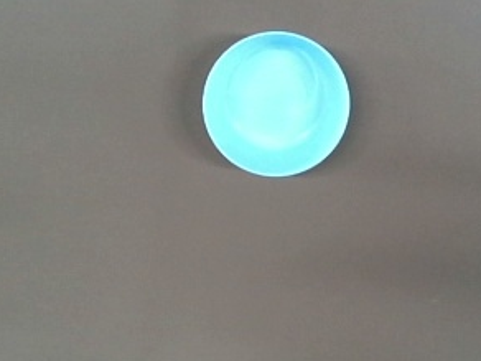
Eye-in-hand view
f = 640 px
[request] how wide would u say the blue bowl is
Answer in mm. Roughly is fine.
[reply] 124 mm
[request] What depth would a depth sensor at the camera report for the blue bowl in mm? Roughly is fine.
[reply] 559 mm
